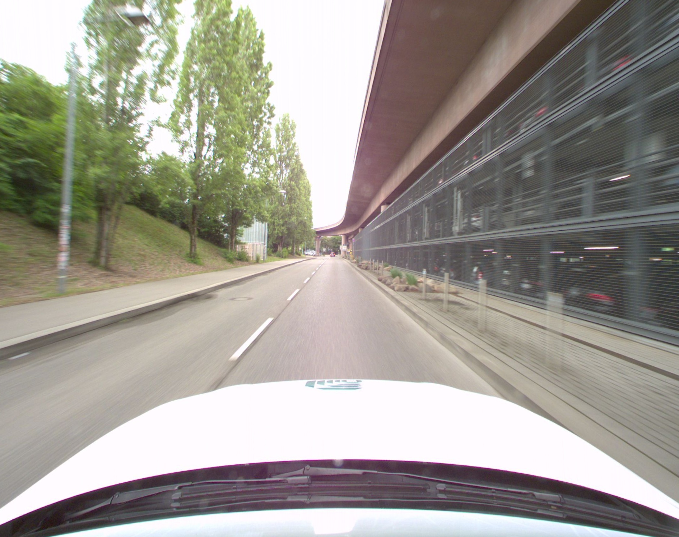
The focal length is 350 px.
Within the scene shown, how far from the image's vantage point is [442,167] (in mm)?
16660

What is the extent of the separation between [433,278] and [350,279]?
4.41 m

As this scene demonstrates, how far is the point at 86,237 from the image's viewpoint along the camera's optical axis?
15.3 meters

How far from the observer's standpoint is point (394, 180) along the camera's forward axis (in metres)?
35.4

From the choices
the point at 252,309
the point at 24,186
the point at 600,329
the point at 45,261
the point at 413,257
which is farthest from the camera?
the point at 413,257

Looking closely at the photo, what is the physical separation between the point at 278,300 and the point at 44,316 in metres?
5.75

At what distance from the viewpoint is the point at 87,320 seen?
662 cm

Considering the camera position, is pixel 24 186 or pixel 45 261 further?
pixel 24 186

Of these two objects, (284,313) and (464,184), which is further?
(464,184)

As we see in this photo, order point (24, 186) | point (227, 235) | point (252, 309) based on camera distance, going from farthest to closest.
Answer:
point (227, 235) → point (24, 186) → point (252, 309)

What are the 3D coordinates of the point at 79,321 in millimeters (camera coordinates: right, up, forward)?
(-4974, -991, 6584)

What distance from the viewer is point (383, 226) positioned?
3797 centimetres

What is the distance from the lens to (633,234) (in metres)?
6.03

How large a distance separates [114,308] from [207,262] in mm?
19459

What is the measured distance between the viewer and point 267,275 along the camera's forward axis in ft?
72.3

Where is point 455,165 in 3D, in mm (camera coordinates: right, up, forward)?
(4961, 4382, 14930)

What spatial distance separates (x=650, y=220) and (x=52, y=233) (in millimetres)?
20068

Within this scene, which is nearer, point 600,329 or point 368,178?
point 600,329

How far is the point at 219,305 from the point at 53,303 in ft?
12.9

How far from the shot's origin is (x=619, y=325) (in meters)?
6.30

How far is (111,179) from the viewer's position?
1361cm

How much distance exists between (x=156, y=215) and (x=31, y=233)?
56.3ft

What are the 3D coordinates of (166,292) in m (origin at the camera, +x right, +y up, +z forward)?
(-5.67, -0.76, 11.29)
